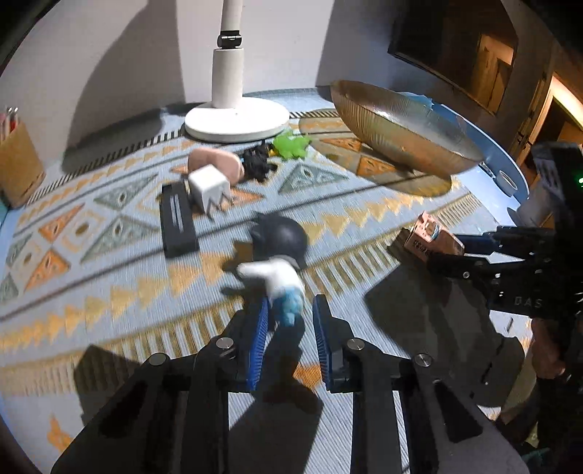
Of the green toy at (292, 144) and the black bar at (179, 222), the camera is farther from the green toy.
The camera is separated from the surface at (196, 152) by 0.186 metres.
From where the picture was taken, the white charger plug at (208, 190) is about 0.163 metres away.
The white charger plug at (208, 190) and the black bar at (179, 222) sit about 0.034 metres from each other.
The depth of the patterned mat at (109, 226) is 0.159 metres.
Of the pink disc at (215, 162) and the surface at (175, 235), the more distant from the viewpoint is the pink disc at (215, 162).
From the lens, the black toy at (257, 164) is about 0.203 metres away.
Taking depth into account, the patterned mat at (109, 226) and the black toy at (257, 164) are 0.155 metres apart.
